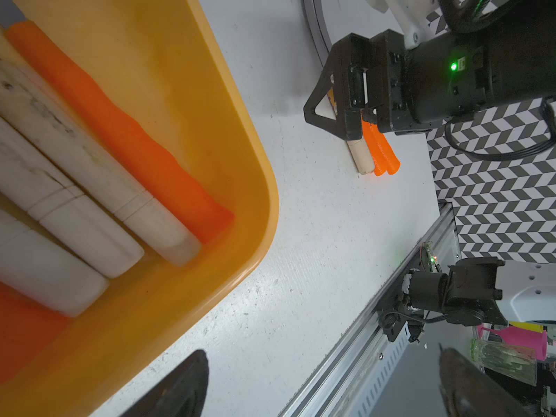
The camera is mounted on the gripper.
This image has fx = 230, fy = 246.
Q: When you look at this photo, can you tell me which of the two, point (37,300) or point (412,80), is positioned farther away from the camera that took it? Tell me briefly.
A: Point (412,80).
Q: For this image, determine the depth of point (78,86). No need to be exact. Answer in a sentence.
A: The camera is 6 in from point (78,86).
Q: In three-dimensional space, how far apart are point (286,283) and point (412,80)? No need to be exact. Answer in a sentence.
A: They're about 8 in apart.
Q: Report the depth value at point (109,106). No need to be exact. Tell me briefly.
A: Somewhere near 6 in.
